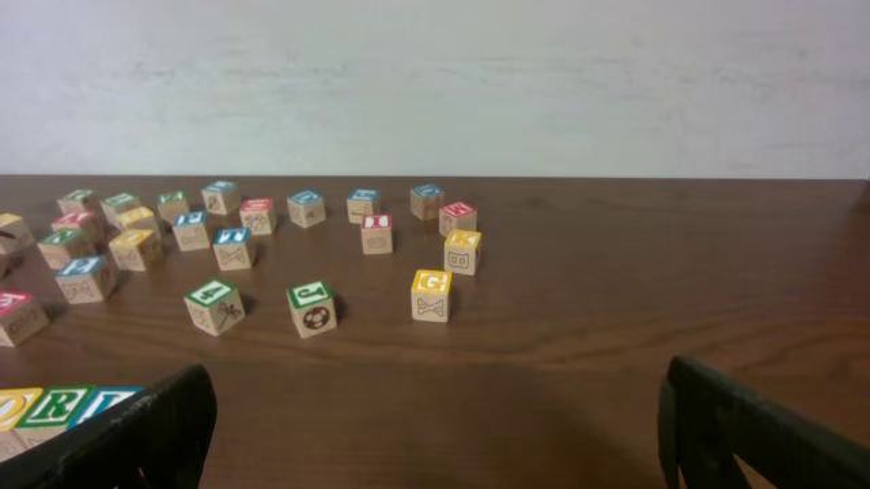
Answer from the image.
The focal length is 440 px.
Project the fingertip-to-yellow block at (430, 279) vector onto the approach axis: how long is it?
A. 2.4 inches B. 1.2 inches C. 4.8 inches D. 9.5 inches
D

